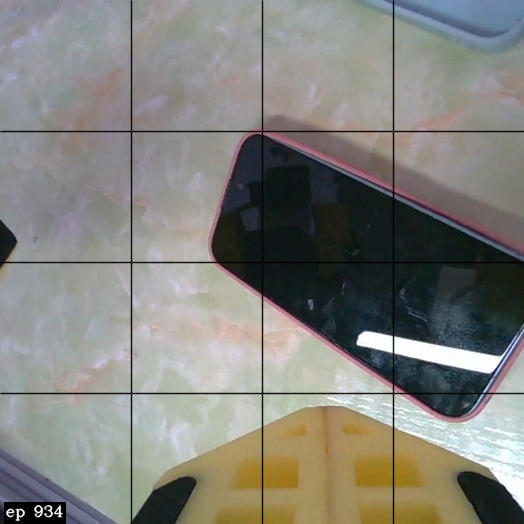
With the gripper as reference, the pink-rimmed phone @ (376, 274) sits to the right.
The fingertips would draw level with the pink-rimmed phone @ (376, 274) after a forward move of 3.6 in.
